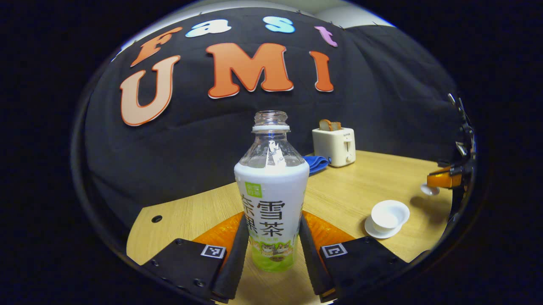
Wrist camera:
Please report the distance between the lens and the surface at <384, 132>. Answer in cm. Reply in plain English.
Relative to the camera, the surface at <384, 132> sits at a depth of 77.6 centimetres.
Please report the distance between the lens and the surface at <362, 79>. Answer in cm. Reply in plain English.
Relative to the camera, the surface at <362, 79> sits at a depth of 73.2 centimetres.
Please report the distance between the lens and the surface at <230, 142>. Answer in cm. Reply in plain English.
Relative to the camera, the surface at <230, 142> sits at a depth of 53.2 centimetres.
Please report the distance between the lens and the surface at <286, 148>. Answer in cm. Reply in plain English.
Relative to the camera, the surface at <286, 148> sits at a depth of 10.1 centimetres.
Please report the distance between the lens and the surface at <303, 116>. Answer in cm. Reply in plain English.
Relative to the camera, the surface at <303, 116> sits at a depth of 65.0 centimetres.
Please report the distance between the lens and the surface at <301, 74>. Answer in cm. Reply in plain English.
Relative to the camera, the surface at <301, 74> sits at a depth of 59.1 centimetres.
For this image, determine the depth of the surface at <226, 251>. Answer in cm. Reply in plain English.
The z-distance from the camera to the surface at <226, 251> is 6.5 centimetres.
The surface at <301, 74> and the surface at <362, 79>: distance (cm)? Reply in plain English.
The direct distance between the surface at <301, 74> and the surface at <362, 79> works out to 62.0 centimetres.
